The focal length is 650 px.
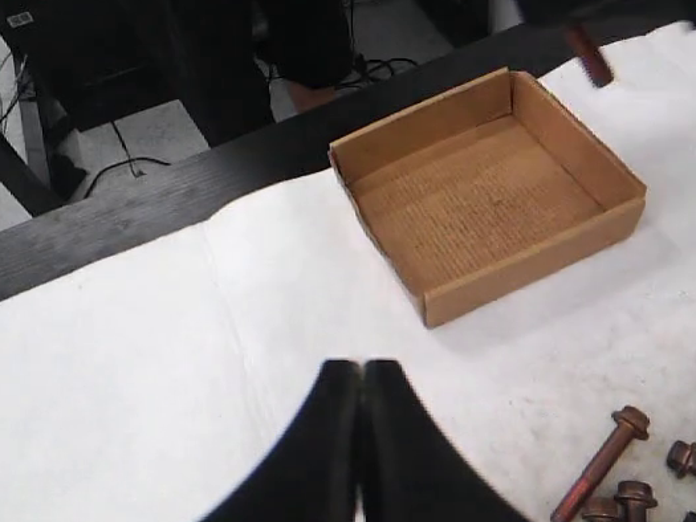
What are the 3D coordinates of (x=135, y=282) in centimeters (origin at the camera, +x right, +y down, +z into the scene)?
(-15.3, 1.5, 47.5)

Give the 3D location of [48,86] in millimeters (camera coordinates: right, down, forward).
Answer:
(-728, -425, 1582)

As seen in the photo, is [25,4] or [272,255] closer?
[272,255]

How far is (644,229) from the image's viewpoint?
432 mm

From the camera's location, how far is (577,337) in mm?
397

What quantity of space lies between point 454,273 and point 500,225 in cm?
5.0

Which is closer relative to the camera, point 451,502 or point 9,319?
point 451,502

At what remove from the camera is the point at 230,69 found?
89.3 centimetres

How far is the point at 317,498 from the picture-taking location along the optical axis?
0.074 meters

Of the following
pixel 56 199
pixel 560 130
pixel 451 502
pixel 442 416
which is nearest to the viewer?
pixel 451 502

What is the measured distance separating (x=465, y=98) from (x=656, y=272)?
0.594ft

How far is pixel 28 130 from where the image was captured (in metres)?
1.585

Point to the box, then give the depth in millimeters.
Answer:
(496, 208), 460 millimeters

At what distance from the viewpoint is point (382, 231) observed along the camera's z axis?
1.522 feet

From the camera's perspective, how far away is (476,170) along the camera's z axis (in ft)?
1.582

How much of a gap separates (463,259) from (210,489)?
0.690 ft

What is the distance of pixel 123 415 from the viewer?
41.5cm

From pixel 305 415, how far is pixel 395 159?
41.9 cm
